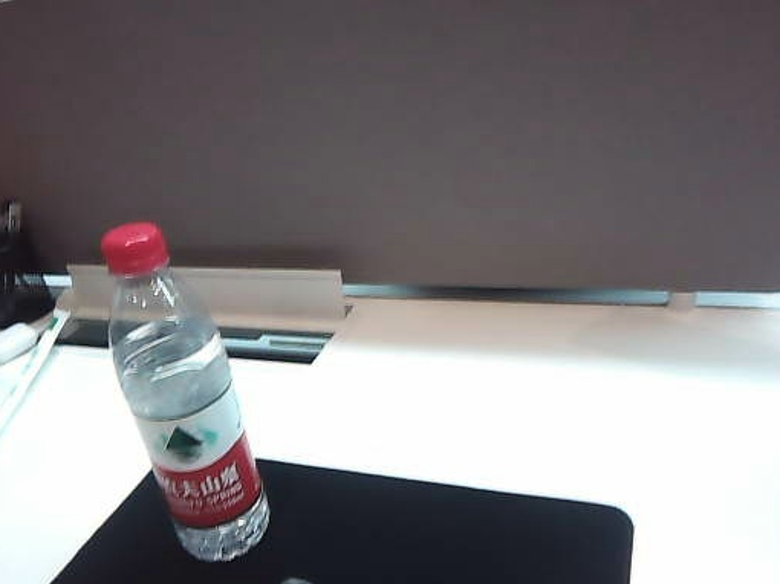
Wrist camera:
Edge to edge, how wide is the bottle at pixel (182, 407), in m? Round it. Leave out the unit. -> 0.06
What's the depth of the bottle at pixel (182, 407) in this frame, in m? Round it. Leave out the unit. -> 0.40
